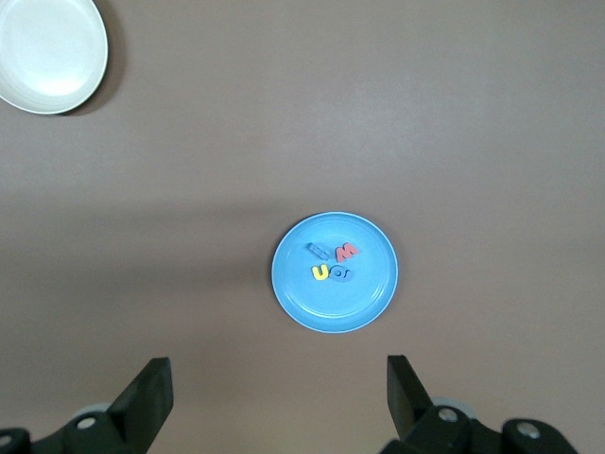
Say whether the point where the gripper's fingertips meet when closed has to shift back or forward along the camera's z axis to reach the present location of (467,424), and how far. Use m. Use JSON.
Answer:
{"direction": "back", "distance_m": 0.063}

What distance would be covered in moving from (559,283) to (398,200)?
30.4 cm

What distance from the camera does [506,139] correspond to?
55.6cm

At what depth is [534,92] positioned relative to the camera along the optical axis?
0.543 m

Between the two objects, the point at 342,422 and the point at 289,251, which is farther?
the point at 342,422

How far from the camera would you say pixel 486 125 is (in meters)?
0.553

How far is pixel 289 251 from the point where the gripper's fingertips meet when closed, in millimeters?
420

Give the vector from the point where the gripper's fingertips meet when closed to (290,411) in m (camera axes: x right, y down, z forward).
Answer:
(-0.013, 0.265, 0.480)

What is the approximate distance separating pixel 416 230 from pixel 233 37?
40.3 cm

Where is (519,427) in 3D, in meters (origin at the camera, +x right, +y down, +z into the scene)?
(0.058, 0.053, 0.097)

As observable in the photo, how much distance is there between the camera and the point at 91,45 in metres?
0.530

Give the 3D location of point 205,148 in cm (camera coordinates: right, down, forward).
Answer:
(-15.2, -12.4, 56.3)

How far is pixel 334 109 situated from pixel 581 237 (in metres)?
0.447

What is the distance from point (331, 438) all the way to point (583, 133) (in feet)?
2.140

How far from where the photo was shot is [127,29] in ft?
1.744

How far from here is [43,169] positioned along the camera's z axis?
569 millimetres

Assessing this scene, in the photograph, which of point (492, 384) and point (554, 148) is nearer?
point (554, 148)

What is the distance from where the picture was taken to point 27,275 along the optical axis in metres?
0.601

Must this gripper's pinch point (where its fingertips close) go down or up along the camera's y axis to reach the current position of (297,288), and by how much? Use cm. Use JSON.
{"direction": "down", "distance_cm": 3.7}

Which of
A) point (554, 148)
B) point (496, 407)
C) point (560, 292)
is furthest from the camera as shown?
point (496, 407)

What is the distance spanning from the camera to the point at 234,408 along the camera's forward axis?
64.4 cm

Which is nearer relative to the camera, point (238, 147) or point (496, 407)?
point (238, 147)

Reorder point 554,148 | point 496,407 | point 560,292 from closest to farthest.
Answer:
1. point 554,148
2. point 560,292
3. point 496,407

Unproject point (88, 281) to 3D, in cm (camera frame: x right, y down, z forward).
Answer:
(-35.8, 8.8, 60.2)

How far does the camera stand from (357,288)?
1.954ft

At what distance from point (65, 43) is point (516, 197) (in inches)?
28.34

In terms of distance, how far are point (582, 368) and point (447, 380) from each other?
0.232m
